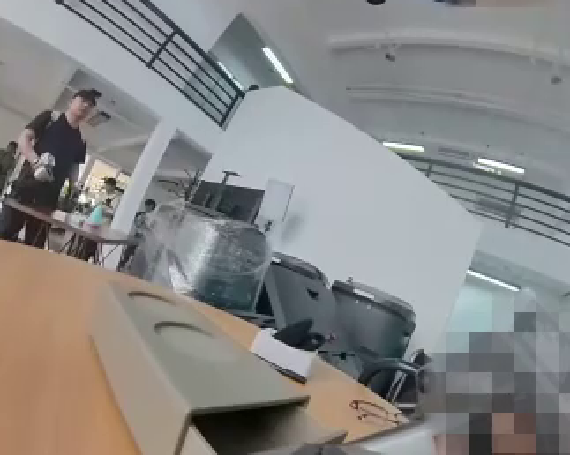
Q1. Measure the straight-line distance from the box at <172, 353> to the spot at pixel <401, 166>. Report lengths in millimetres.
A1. 3480 millimetres

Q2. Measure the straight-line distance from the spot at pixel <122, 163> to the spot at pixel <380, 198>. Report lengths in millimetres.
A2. 8453 millimetres

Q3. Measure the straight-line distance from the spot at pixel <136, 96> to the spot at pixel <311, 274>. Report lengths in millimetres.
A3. 4128 millimetres

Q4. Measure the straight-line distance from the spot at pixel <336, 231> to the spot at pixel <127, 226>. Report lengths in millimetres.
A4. 3377 millimetres

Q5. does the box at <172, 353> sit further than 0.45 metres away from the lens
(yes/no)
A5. no

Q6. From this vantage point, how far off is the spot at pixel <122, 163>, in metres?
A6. I'd say 8.449 metres.

